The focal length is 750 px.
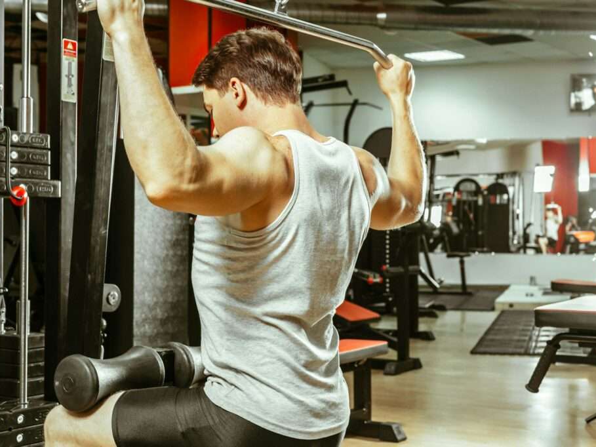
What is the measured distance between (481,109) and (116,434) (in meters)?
10.5

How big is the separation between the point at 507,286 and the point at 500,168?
175 centimetres

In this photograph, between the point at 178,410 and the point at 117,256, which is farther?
the point at 117,256

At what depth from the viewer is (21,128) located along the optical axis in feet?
7.44

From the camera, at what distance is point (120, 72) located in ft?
3.63

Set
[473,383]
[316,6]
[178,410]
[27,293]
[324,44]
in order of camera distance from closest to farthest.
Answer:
[178,410], [27,293], [473,383], [316,6], [324,44]

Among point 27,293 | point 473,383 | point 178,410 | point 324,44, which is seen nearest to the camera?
point 178,410

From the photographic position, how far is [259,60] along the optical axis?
133 cm

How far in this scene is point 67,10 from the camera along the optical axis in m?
2.27

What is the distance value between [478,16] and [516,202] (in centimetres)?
390

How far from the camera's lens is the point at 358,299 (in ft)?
24.5

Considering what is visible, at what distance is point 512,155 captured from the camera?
10939mm

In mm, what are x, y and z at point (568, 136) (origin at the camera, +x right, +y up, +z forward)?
(3886, 1247, 10754)

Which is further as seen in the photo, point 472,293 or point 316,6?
point 472,293

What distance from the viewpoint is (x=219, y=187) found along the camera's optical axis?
112 centimetres

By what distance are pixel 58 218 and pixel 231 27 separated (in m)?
5.05

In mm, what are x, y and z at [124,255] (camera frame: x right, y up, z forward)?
(-688, -126, 2954)

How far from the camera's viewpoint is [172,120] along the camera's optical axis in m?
1.08

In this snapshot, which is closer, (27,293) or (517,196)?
(27,293)

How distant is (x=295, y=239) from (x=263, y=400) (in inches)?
10.8

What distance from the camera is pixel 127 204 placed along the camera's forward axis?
296cm

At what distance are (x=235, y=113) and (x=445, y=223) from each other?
30.8 ft

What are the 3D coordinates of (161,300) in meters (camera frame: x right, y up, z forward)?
(-0.61, -0.34, 3.32)
